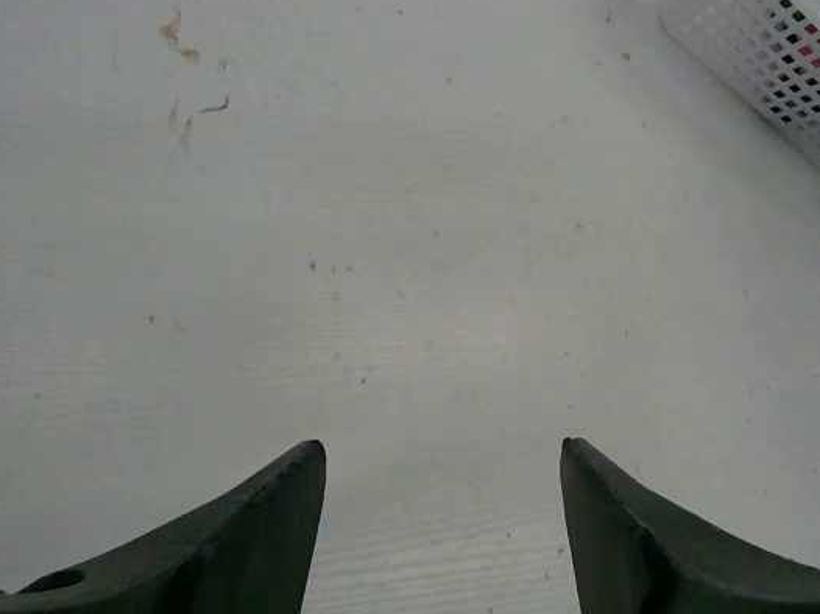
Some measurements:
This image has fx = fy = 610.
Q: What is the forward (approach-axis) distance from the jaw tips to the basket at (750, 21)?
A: 28.6 centimetres
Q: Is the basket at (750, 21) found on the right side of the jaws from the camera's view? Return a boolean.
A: True
